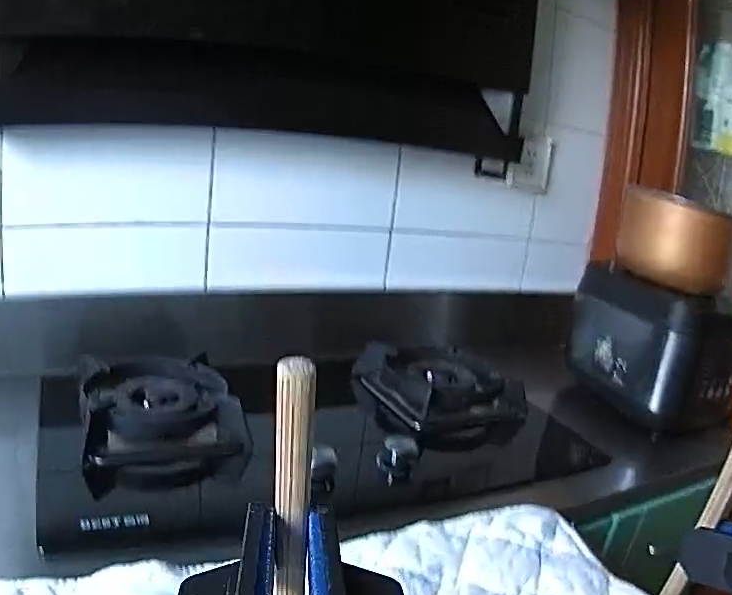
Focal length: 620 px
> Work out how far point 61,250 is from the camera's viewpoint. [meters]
0.854 m.
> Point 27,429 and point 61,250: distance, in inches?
11.7 in.
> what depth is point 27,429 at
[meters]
0.684 m.
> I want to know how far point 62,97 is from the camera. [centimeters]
74.3 cm.
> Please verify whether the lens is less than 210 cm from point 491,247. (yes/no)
Yes.
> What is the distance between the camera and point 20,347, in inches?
32.8 in.
